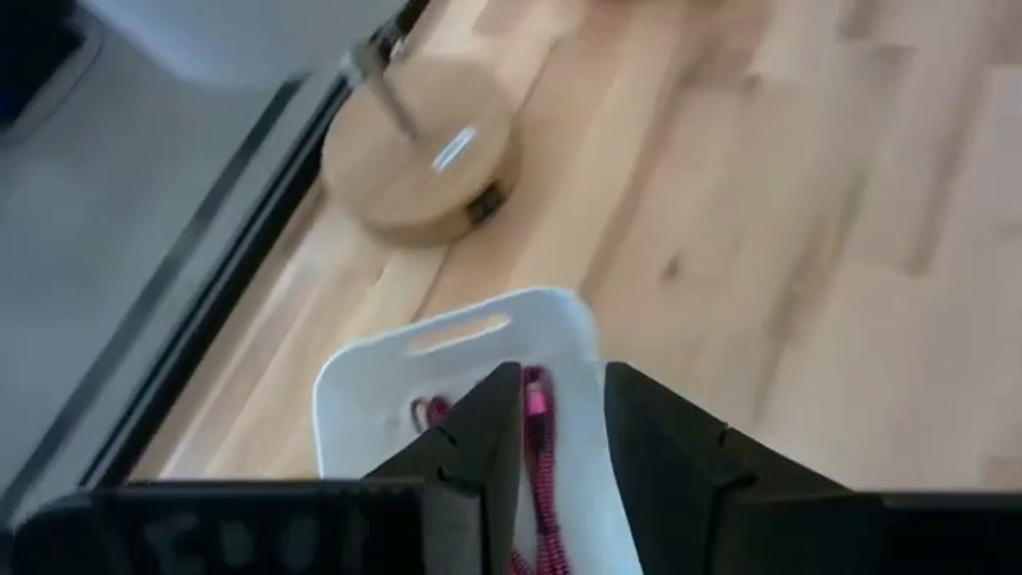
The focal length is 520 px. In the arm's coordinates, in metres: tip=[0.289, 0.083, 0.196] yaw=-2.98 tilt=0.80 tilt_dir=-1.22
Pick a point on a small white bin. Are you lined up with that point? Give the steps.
Small white bin: pixel (380, 372)
Spot straight below the gripper: (601, 474)
Error right in the image ≈ -0.109 m
Error up in the image ≈ 0.047 m
Image right, in the arm's axes = (cos(yaw), sin(yaw)) = (cos(-2.98), sin(-2.98)) = (-0.987, -0.161)
Image up, in the arm's axes = (-sin(yaw), cos(yaw)) = (0.161, -0.987)
Move = error right × image right + error up × image up = -0.109 × (-0.987, -0.161) + 0.047 × (0.161, -0.987) = (0.115, -0.029) m
Target = tip + move = (0.289, 0.083) + (0.115, -0.029) = (0.404, 0.054) m
Length of the move = √(0.115² + (-0.029)²) = 0.119 m
Lined up (within 0.02 m)? 0.119 ≥ 0.02, so no
